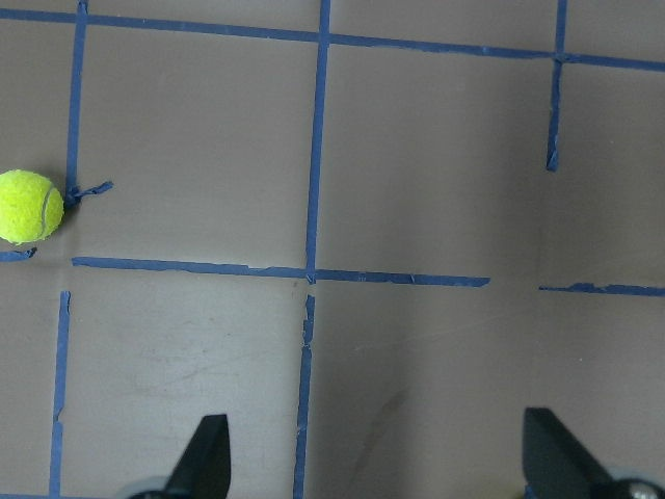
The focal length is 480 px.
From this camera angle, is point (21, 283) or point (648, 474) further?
point (648, 474)

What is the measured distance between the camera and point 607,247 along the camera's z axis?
1.656 feet

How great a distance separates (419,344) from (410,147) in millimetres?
203

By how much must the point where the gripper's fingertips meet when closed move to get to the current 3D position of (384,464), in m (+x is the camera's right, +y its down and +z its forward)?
(0.037, 0.163, 0.334)

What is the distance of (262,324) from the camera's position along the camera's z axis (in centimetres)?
48.7

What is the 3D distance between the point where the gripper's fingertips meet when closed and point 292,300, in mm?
333

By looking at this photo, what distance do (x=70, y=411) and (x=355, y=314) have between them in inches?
11.84

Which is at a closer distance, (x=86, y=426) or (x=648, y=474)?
(x=86, y=426)

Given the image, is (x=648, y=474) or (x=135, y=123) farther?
(x=648, y=474)

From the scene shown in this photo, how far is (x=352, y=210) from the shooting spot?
49.1 centimetres

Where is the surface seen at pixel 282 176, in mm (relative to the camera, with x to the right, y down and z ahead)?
(-56, -73, 487)

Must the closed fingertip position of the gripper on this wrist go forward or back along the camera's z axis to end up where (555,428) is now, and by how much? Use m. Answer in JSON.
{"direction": "back", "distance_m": 0.030}

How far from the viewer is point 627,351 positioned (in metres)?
0.507

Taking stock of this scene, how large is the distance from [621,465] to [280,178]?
47.0 cm

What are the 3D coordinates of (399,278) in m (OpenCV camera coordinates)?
(0.064, 0.030, 0.494)

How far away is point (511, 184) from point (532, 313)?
13.6 cm

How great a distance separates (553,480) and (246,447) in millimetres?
415

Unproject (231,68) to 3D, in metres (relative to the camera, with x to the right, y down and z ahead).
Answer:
(-0.106, -0.181, 0.483)

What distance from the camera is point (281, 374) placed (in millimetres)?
488

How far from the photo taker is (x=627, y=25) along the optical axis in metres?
0.505

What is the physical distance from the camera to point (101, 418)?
47.9cm

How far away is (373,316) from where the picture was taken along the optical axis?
0.493 m

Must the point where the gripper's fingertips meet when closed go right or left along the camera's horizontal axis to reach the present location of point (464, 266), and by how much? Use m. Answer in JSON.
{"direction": "right", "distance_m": 0.120}

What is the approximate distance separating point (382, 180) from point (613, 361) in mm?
310

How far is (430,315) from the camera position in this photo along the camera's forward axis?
496mm
